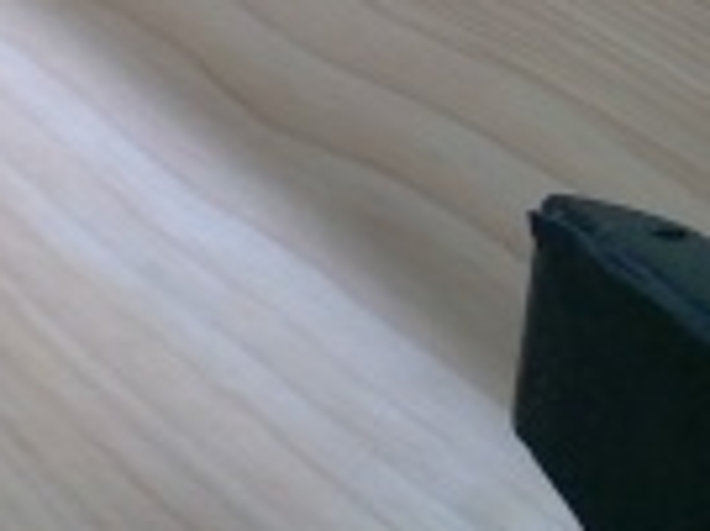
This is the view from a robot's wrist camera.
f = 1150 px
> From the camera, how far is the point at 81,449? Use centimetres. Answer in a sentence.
The camera sees the point at 81,449 at a depth of 14.1 centimetres.
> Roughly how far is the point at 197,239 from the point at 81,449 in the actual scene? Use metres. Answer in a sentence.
The point at 197,239 and the point at 81,449 sit about 0.033 metres from each other.
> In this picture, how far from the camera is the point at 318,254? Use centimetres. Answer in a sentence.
Seen from the camera, the point at 318,254 lies at a depth of 15.9 centimetres.
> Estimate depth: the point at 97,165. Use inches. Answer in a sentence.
From the viewpoint of this photo, the point at 97,165 is 6.3 inches away.
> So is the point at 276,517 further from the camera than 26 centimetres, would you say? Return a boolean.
false
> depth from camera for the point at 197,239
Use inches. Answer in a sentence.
The point at 197,239 appears at a camera distance of 6.2 inches.
